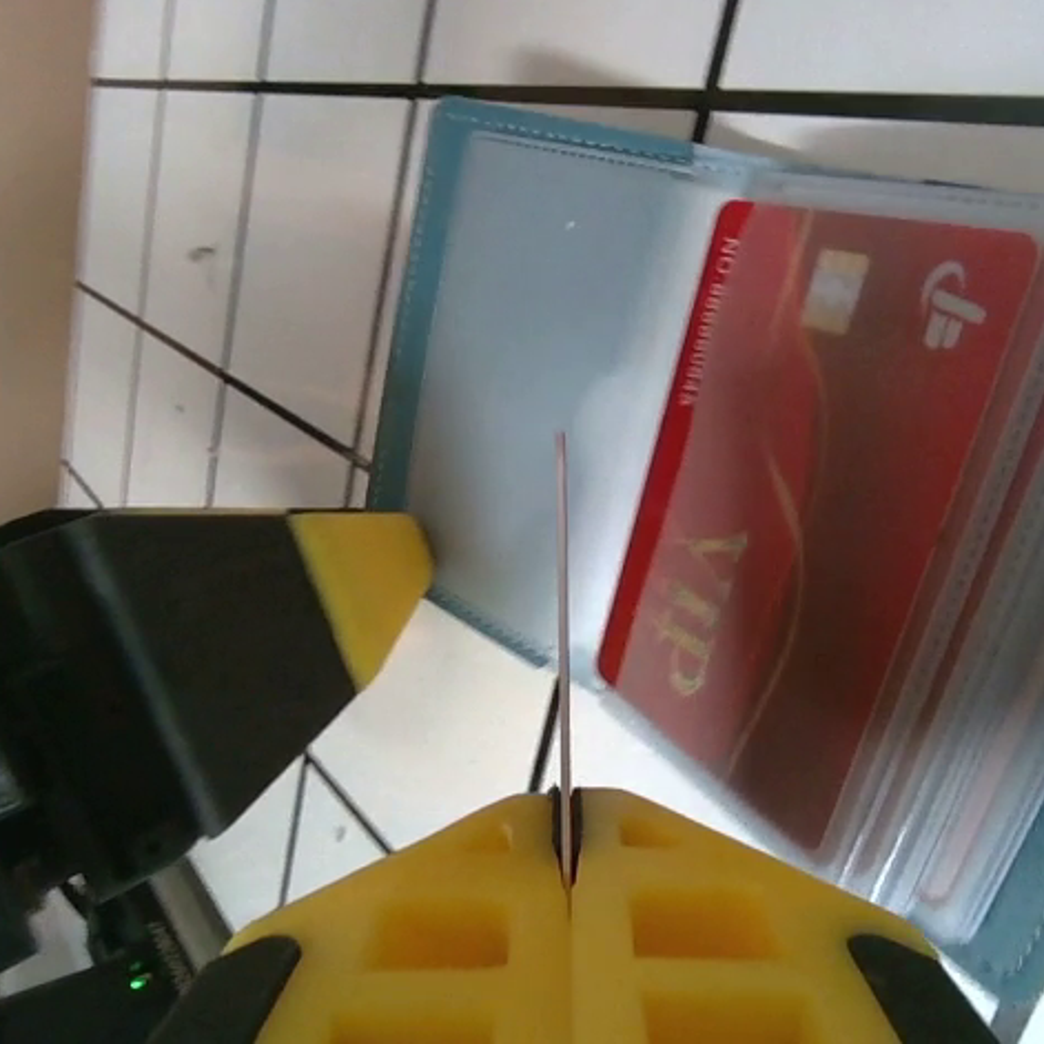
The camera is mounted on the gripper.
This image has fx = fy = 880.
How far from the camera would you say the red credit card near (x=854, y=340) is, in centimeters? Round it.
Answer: 12cm
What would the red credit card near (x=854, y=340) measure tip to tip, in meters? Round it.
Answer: 0.08m
